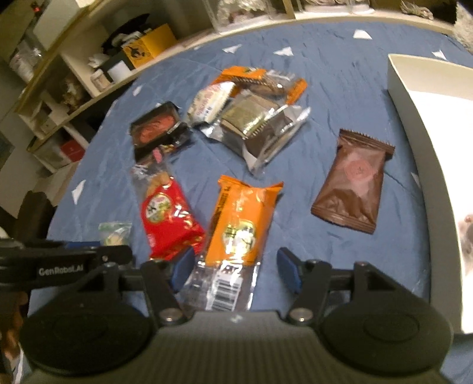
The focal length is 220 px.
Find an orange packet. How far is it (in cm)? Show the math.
Position in the image: (240, 223)
Edge pixels: (212, 218), (268, 228)
Size in the image = √((268 - 212)² + (228 - 218)²) = 57 px
True size ≈ 4.3 cm
Distance from the camera = focal length · true size / size in the image = 220 · 4.3 / 57 = 16.6 cm
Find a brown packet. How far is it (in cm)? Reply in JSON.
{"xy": [347, 200], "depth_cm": 16.0}
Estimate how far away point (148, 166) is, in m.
0.226
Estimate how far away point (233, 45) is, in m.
0.358
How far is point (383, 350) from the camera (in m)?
0.035
